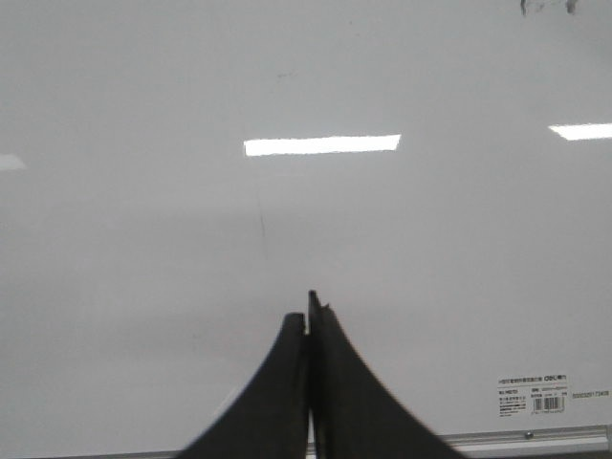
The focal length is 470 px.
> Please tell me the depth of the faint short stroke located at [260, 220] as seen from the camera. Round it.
Around 31cm.
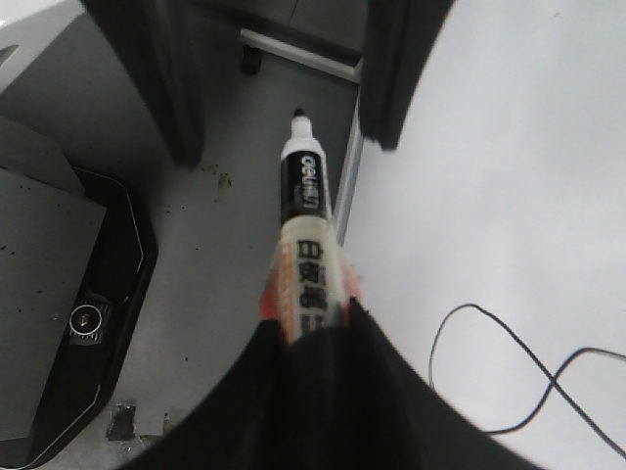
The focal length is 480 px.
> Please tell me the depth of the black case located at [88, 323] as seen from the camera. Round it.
Around 82cm.
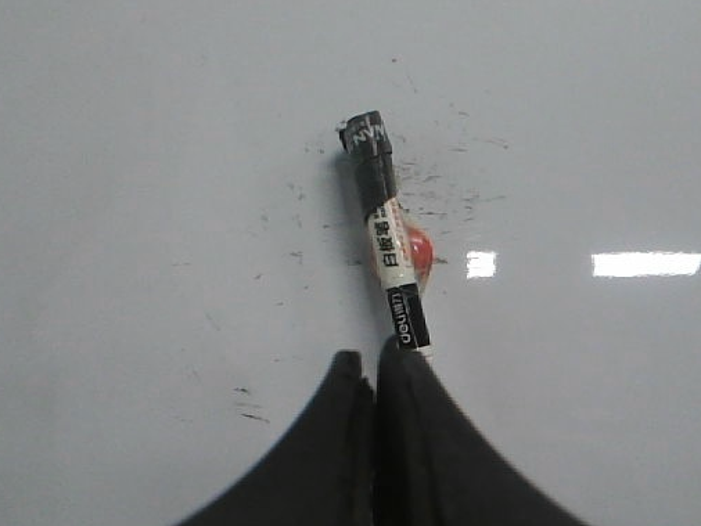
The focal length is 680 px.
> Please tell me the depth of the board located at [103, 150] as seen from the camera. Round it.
Around 33cm.
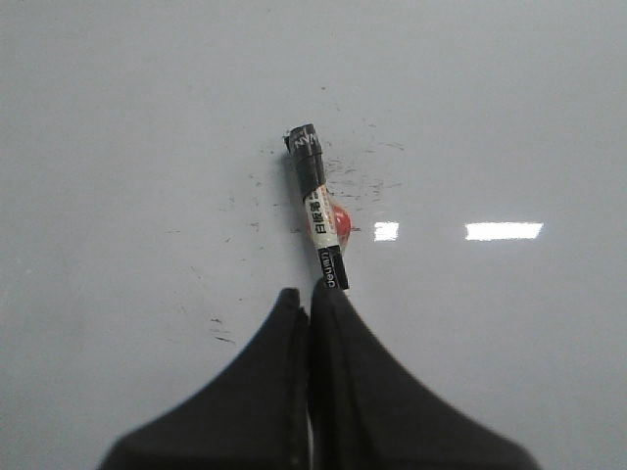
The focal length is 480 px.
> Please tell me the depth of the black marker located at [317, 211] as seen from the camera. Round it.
Around 29cm.
